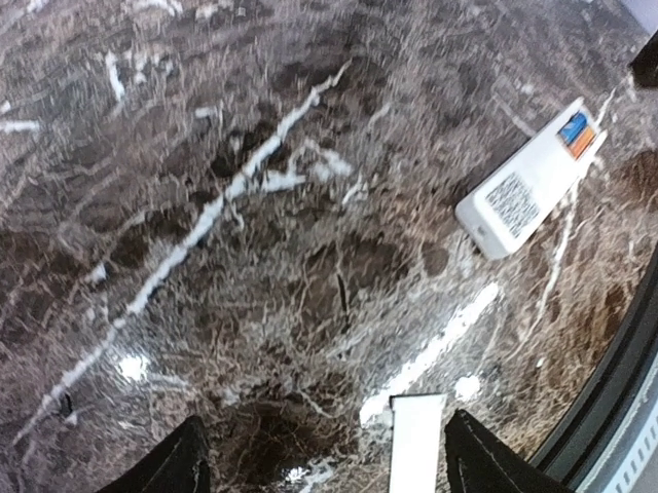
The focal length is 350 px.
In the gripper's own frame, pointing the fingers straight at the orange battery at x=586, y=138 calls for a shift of 0.17 m right and 0.08 m up.
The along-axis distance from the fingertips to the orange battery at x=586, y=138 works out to 0.13 m.
